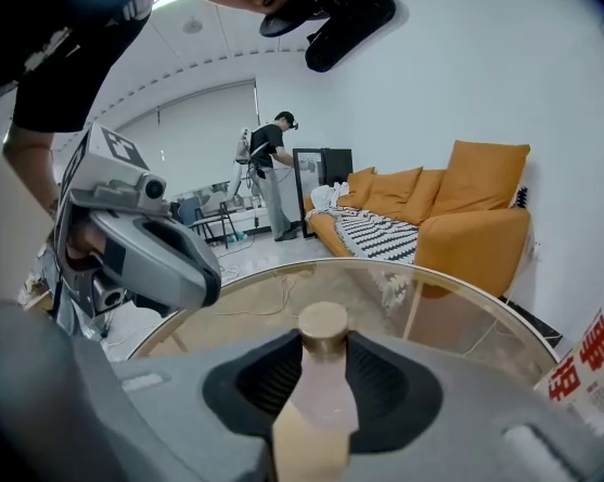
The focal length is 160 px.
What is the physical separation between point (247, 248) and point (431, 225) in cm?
219.2

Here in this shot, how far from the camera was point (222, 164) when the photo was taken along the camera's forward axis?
2653 millimetres

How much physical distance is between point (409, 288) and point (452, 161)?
815mm

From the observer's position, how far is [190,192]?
8.801 feet

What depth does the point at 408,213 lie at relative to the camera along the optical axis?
0.839 metres

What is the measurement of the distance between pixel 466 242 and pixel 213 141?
345.0cm

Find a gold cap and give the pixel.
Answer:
[323, 324]

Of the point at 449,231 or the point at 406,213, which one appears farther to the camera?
the point at 406,213

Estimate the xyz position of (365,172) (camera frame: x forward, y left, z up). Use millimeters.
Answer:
(1566, -654, 723)

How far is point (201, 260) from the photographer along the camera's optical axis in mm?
113

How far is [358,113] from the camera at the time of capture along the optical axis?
1.579 metres

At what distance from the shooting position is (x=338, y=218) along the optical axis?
4.109 ft

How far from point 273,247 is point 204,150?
223.2cm

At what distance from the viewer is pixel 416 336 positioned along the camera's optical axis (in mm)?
326

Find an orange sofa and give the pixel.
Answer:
(447, 211)

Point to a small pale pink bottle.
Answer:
[319,394]

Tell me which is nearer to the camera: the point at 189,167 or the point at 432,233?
the point at 432,233

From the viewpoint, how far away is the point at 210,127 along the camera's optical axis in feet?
7.934

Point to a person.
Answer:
[268, 178]

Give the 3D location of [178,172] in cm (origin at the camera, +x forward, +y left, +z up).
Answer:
(255.7, 226.9, 125.9)

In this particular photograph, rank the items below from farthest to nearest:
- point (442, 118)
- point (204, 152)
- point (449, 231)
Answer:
point (204, 152) > point (442, 118) > point (449, 231)
